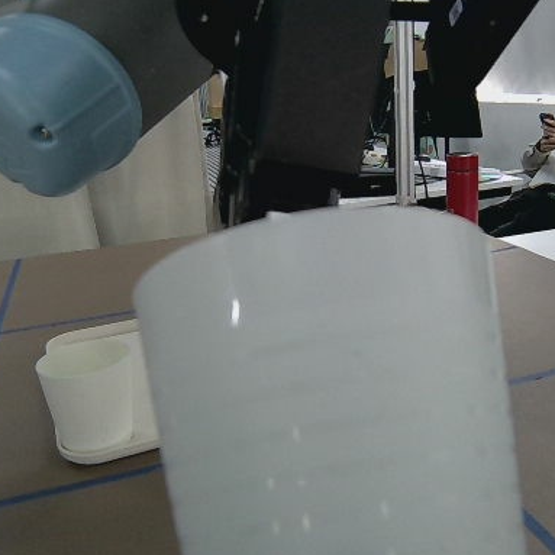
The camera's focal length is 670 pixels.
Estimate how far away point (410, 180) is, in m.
1.442
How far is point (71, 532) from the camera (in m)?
0.482
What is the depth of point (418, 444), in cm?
13.4
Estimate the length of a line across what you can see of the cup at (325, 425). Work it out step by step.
Real size: about 7.8 cm
Endpoints: (163, 443), (508, 405)
Size in the image = sqrt((508 - 163)^2 + (443 - 405)^2) = 347 px
